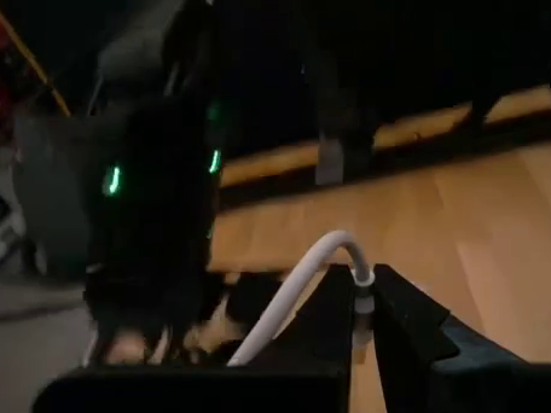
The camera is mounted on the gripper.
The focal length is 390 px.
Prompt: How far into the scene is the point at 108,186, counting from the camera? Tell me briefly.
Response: From the viewpoint of this photo, the point at 108,186 is 209 millimetres away.

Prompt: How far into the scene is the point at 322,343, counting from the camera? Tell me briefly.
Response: From the viewpoint of this photo, the point at 322,343 is 63 millimetres away.

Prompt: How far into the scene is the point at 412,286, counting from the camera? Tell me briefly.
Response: From the viewpoint of this photo, the point at 412,286 is 84 millimetres away.

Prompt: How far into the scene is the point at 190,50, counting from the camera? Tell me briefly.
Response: From the viewpoint of this photo, the point at 190,50 is 252 millimetres away.

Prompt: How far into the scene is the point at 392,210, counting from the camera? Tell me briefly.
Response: From the viewpoint of this photo, the point at 392,210 is 564 millimetres away.

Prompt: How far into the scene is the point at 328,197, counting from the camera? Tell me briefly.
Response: From the viewpoint of this photo, the point at 328,197 is 652 millimetres away.

